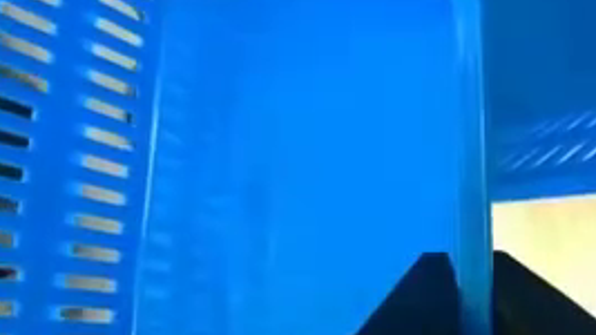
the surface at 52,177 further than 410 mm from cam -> No
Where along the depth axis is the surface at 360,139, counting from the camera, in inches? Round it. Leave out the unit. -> 7
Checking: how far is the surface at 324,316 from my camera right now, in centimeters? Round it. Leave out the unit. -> 17
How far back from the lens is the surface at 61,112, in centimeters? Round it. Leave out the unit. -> 19
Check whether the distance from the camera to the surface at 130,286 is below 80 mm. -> No
